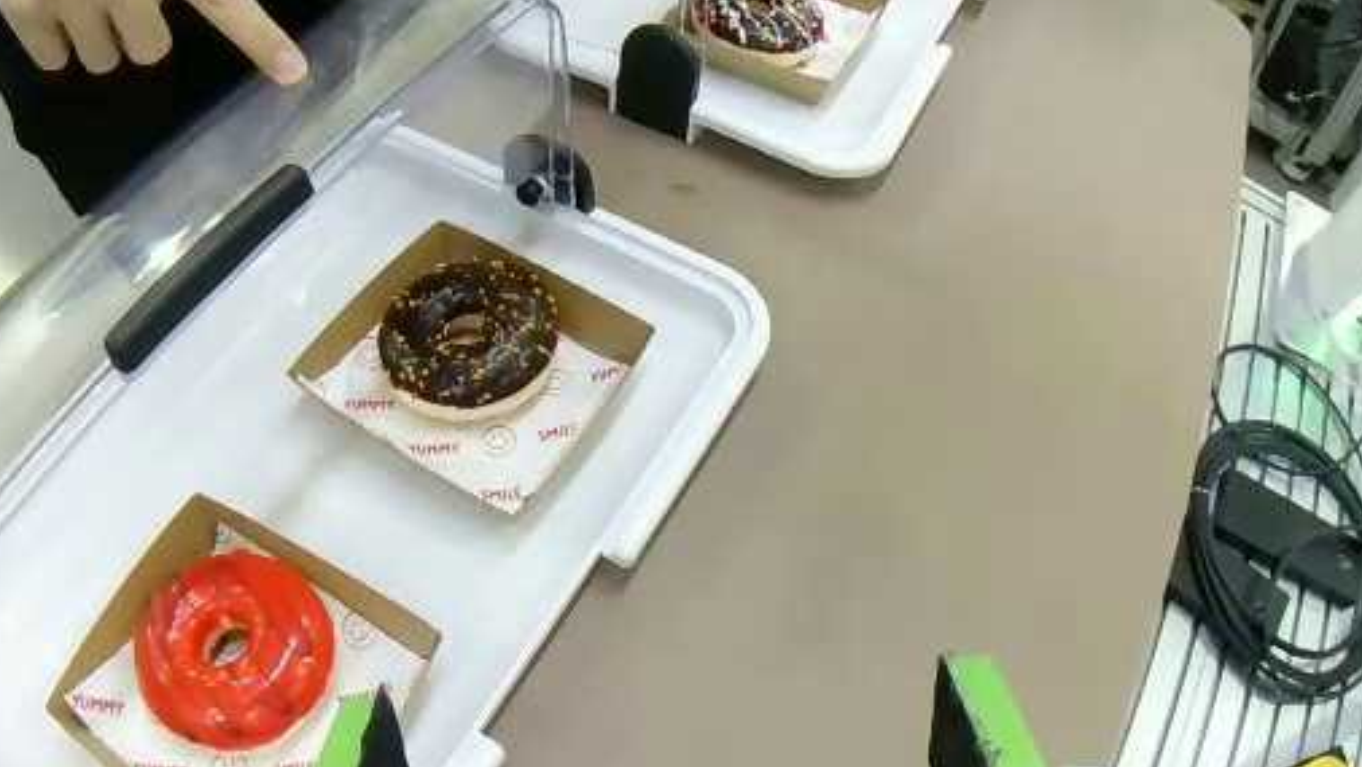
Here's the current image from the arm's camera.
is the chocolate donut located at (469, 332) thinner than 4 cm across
No.
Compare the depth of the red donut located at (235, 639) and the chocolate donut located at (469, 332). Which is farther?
chocolate donut
